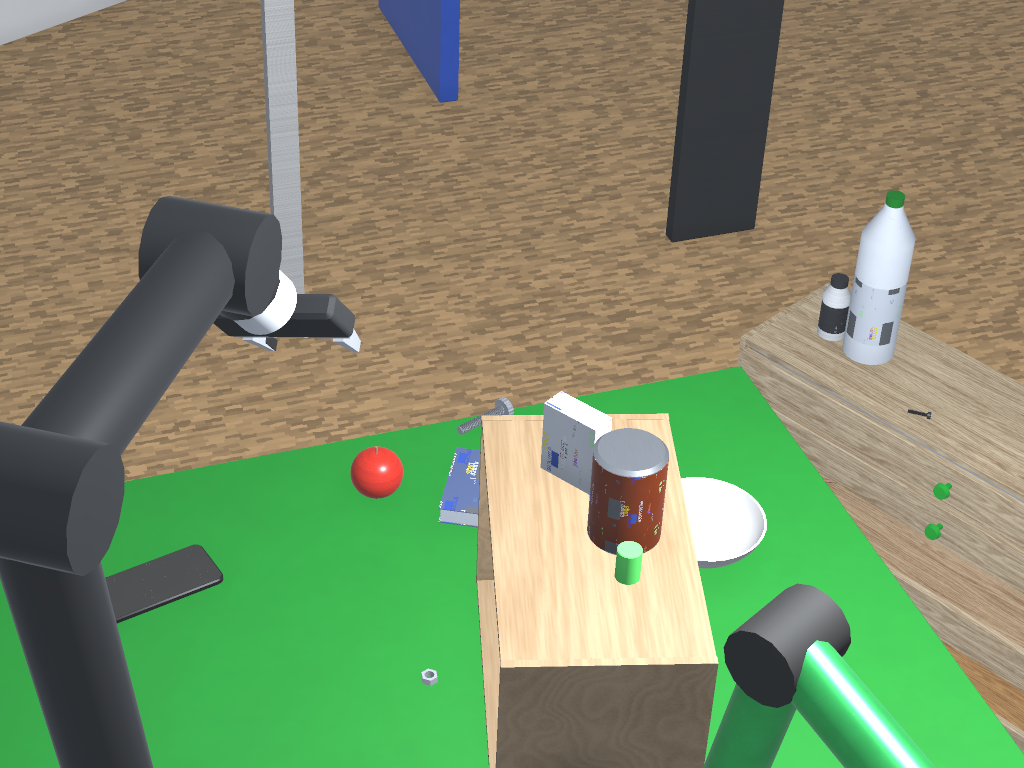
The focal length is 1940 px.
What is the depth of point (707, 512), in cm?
233.2
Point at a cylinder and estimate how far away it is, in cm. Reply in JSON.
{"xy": [628, 562], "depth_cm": 186.7}
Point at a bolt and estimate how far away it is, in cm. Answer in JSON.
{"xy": [499, 409], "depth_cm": 246.4}
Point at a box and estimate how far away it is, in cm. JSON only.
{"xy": [571, 439], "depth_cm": 196.9}
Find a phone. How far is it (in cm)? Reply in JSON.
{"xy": [161, 581], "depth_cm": 220.5}
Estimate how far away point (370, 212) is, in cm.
445.1
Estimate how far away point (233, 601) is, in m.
2.195
